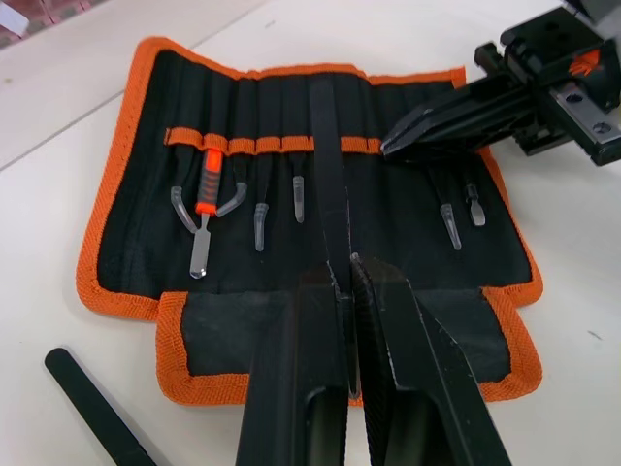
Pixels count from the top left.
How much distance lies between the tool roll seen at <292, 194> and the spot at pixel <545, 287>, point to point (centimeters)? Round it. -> about 13 cm
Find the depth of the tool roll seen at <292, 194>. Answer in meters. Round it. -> about 0.20 m
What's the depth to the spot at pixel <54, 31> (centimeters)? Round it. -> about 27 cm
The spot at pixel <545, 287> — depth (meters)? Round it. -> about 0.18 m
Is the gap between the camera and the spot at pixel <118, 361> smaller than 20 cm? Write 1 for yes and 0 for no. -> 1
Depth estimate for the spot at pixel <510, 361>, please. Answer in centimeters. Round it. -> about 15 cm
